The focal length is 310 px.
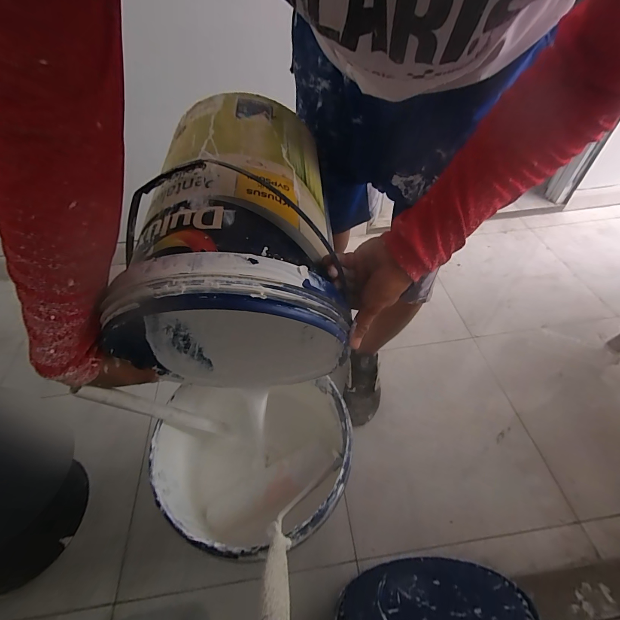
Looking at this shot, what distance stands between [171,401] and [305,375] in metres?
0.229

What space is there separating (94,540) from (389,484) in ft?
2.263

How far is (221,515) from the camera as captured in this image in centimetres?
54.3

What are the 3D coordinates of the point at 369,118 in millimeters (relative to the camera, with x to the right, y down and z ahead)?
(92, -294, 477)

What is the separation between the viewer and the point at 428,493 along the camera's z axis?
751 millimetres

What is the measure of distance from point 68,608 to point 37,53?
0.936 meters

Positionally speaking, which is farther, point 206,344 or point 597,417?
point 597,417

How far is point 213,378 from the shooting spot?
53.2 cm

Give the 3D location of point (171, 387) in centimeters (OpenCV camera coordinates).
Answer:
(-23.2, 13.0, 52.2)

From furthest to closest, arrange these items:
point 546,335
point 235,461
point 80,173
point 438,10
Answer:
point 546,335, point 235,461, point 80,173, point 438,10

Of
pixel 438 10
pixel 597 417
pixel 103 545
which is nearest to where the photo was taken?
pixel 438 10

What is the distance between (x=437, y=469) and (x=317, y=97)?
2.823ft

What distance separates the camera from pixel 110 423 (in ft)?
2.844

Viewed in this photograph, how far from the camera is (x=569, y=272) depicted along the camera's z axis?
3.861 ft

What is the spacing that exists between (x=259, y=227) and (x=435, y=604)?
2.132ft

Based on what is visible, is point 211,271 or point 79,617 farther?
point 79,617

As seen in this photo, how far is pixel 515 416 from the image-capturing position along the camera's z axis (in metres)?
0.845

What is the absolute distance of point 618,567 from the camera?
25.86 inches

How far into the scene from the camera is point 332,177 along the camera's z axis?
0.623m

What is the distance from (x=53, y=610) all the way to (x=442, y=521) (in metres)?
0.831

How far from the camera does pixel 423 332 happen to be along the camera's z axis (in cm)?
100.8

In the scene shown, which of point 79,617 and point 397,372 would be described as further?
point 397,372

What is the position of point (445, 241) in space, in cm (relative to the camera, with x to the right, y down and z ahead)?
(14.1, -7.1, 32.5)
